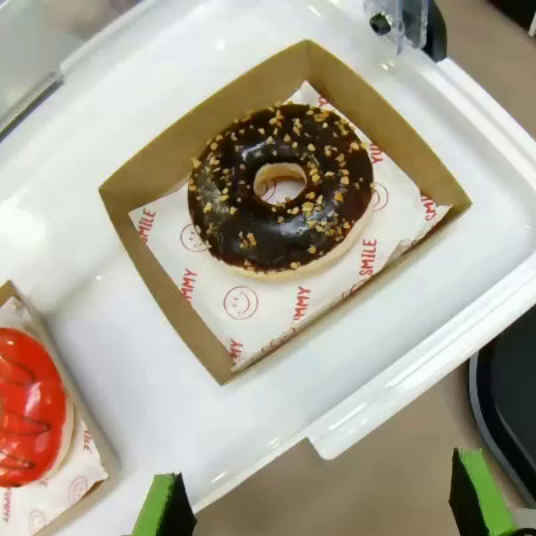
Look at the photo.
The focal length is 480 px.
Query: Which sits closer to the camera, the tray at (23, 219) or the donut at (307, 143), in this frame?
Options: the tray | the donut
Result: the donut
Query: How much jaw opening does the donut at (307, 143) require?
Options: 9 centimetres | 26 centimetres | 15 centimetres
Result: 9 centimetres
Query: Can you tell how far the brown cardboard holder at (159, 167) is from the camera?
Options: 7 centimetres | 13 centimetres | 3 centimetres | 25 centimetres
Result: 25 centimetres
